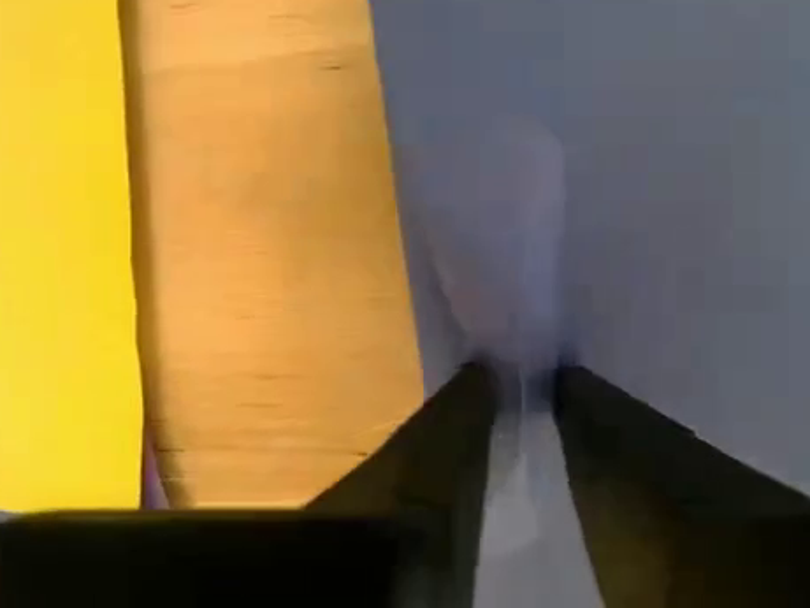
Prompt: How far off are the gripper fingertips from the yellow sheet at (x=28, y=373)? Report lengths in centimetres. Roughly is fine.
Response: 10cm

